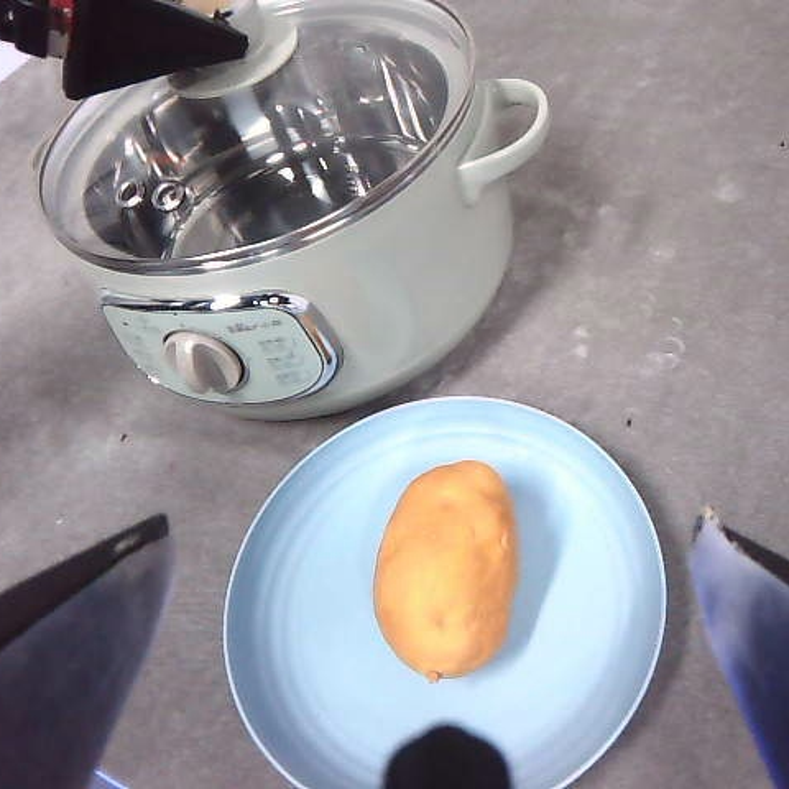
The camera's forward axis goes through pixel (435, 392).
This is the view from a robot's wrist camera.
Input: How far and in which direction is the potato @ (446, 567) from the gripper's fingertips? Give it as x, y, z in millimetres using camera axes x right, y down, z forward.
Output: (4, 45, 166)
